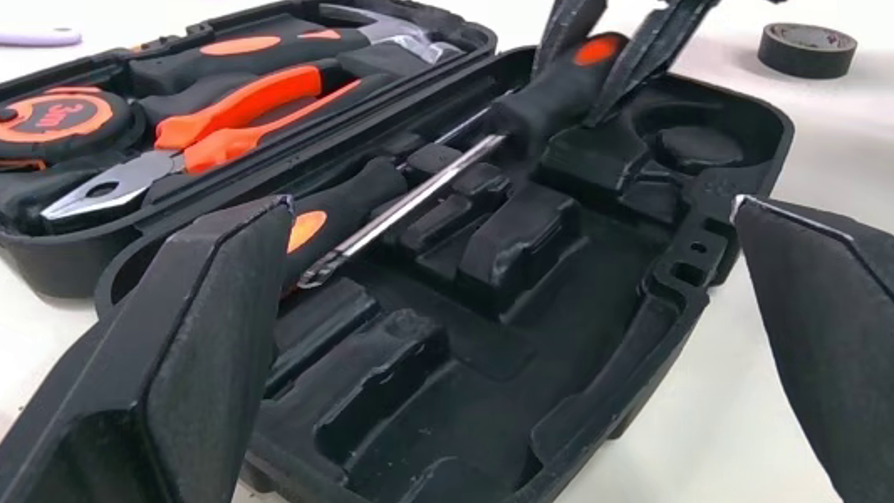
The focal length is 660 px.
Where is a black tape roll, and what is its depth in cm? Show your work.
Position in the image: (807, 49)
Endpoints: (760, 42), (850, 60)
Apparent size = sqrt((850 - 760)**2 + (60 - 42)**2) = 92 px
Physical size ~ 5.0 cm
Depth = focal length * physical size / apparent size = 660 * 5.0 / 92 = 35.9 cm
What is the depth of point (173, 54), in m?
0.313
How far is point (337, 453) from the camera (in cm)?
14.9
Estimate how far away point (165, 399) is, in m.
0.061
